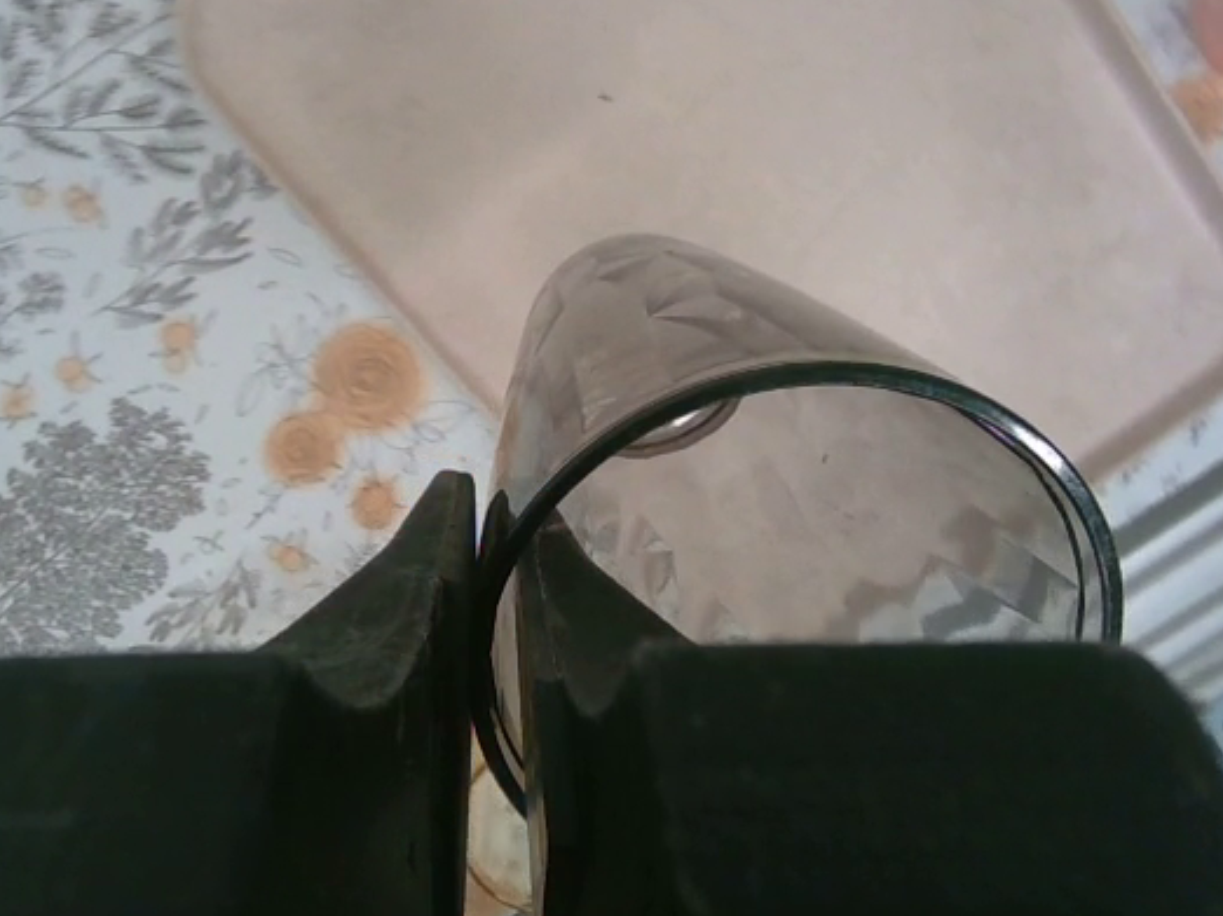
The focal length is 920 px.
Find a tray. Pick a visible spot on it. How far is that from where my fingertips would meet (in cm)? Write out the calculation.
Where the fingertips would meet: at (493, 497), depth ≈ 14.9 cm
Tray: at (818, 50), depth ≈ 33.8 cm
Forward = object depth − fingertip depth = 33.8 − 14.9 = 18.9 cm
Right of the fingertips ≈ 12.2 cm
Down from the fingertips ≈ -14.1 cm
Distance = √(forward² + right² + down²) = √(18.9² + 12.2² + (-14.1)²) = 26.5 cm
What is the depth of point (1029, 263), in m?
0.360
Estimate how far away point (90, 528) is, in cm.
39.3
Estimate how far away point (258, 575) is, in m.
0.399
